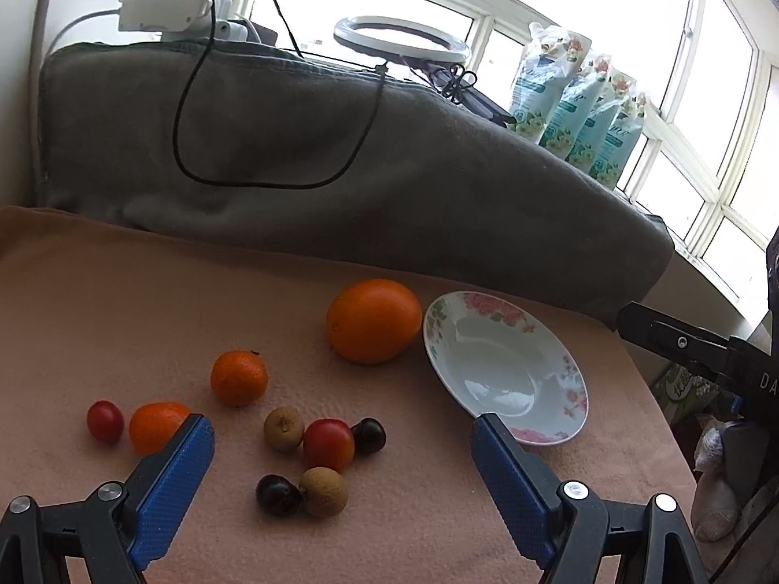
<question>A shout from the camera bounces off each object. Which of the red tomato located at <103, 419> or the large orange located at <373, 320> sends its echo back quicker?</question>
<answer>the red tomato</answer>
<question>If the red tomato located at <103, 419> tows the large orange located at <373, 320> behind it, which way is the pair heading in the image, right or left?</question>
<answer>left</answer>
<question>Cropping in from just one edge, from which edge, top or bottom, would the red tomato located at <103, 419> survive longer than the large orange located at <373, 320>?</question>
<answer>top</answer>
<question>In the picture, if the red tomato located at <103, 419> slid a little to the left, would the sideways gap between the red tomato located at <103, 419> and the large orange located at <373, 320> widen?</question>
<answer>yes</answer>
